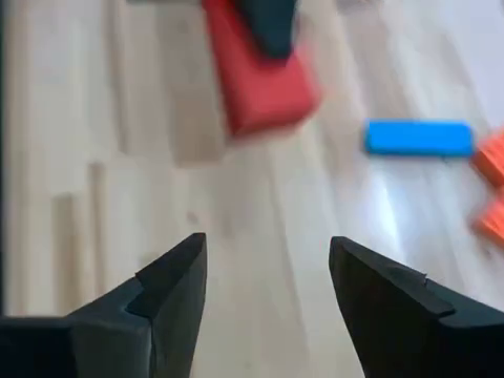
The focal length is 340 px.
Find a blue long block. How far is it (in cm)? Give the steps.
Position in the image: (427, 138)
Edges: (419, 154), (420, 120)
Span in pixels = sqrt((420 - 419)^2 + (154 - 120)^2) = 34 px
Actual span ≈ 2.7 cm
Distance from the camera = focal length * actual span / span in pixels = 340 * 2.7 / 34 = 27.0 cm
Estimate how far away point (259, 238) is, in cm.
28.8
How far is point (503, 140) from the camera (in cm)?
24.8
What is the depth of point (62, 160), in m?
0.346
